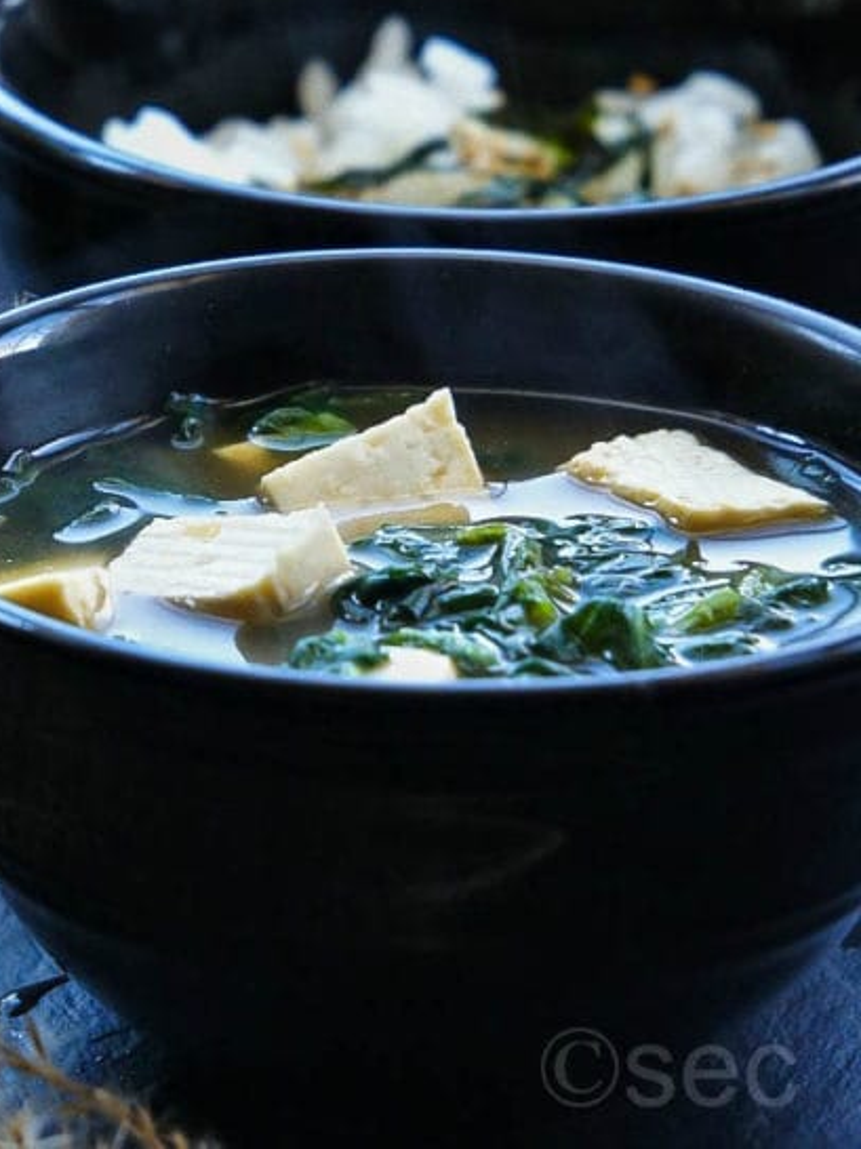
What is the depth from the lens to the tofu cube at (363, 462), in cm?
63.2
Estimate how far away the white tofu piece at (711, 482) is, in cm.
63.4
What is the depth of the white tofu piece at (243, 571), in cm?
61.2
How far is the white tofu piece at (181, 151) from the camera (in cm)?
77.0
